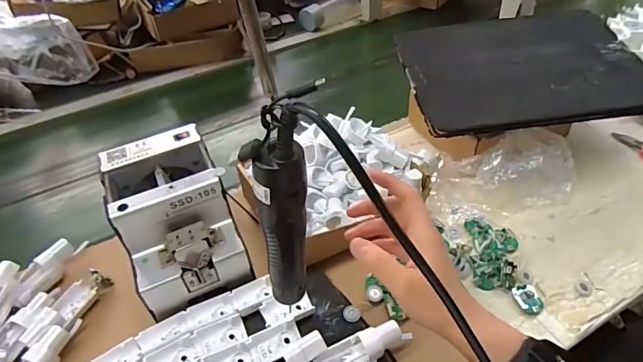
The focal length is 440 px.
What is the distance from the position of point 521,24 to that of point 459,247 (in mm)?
425

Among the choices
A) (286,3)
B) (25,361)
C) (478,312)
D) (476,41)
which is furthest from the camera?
(286,3)

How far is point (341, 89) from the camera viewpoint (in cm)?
117.6

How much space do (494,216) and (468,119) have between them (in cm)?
13.9

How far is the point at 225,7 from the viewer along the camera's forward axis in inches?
38.90

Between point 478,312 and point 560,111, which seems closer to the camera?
point 478,312

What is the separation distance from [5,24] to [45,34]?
129 mm

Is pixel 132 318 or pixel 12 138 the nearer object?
pixel 132 318

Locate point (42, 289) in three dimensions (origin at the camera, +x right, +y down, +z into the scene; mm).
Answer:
(-353, 137, 551)

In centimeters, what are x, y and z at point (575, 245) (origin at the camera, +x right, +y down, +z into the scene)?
(32.9, 8.3, 56.6)

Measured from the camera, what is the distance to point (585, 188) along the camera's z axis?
635mm

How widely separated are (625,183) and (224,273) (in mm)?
587

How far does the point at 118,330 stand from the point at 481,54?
65.8 centimetres

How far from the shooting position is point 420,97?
64.1cm

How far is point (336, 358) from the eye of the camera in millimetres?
456

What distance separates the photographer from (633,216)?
1.941ft

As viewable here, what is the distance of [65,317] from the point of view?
522mm

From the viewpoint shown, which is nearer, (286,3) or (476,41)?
(476,41)

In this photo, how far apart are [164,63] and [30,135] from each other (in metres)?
0.32

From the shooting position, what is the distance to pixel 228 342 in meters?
0.49

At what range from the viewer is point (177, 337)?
0.48 m

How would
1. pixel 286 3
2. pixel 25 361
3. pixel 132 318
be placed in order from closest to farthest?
pixel 25 361 < pixel 132 318 < pixel 286 3

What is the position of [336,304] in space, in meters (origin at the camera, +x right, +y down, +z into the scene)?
(0.018, 0.146, 0.519)
